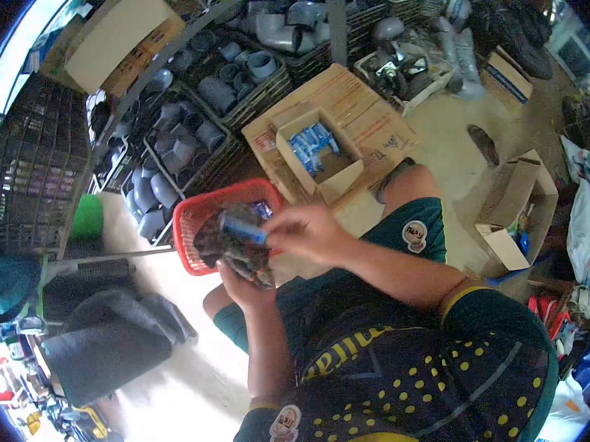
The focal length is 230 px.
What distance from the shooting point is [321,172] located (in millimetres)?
745

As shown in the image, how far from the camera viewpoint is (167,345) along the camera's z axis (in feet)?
3.694

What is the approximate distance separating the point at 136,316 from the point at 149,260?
0.376 metres

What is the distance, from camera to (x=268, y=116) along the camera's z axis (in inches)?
29.89

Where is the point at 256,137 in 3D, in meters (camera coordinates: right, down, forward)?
(-0.138, -0.300, 0.773)

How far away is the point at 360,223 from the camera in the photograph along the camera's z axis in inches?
38.08

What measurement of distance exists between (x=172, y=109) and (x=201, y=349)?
138.6cm

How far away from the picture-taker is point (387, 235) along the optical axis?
47.9 centimetres

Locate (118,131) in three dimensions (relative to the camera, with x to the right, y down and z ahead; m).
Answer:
(-0.993, -0.509, 0.915)

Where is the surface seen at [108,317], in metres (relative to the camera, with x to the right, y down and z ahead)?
(-1.227, 0.617, 0.998)

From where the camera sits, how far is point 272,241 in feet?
1.076

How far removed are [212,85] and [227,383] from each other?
177.2cm

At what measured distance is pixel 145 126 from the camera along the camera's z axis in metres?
0.890

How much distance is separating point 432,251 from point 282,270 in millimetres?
727

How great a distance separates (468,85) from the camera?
0.851 metres

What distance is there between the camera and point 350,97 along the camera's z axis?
0.730 m
